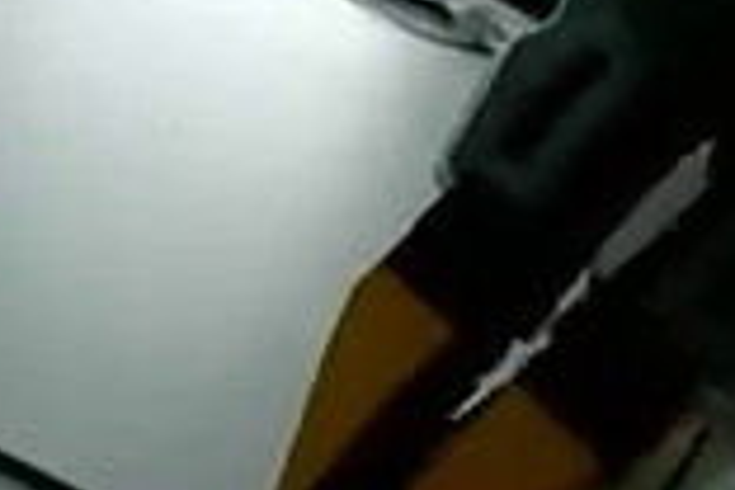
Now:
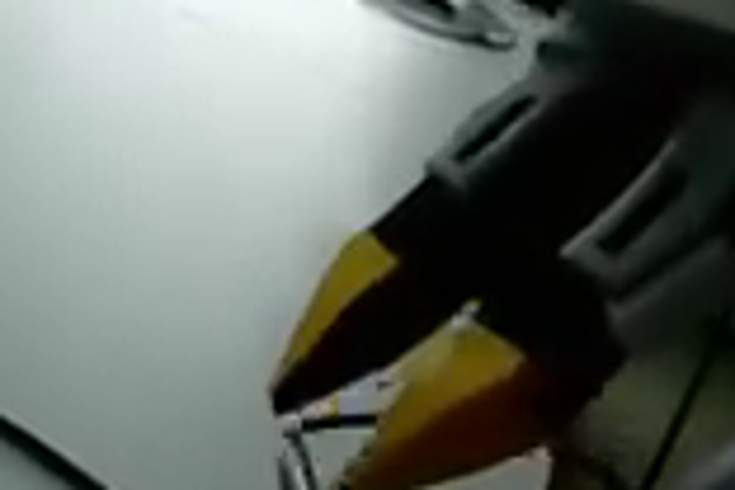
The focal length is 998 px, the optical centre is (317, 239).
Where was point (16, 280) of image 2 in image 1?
[13, 283]
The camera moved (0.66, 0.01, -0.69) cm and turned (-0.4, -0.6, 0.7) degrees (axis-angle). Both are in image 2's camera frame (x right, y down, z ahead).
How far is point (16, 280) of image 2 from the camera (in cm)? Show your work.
Same point in image 1: (13, 283)
Lens distortion: too large to triangulate
Depth: about 46.5 cm
